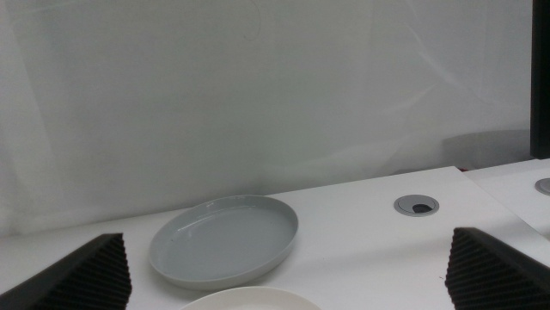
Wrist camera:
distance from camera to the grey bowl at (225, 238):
51 centimeters
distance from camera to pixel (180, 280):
41 centimeters
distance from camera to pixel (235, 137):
60 centimeters
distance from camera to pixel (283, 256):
43 centimeters
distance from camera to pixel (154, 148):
59 centimeters
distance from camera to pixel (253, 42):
55 centimeters
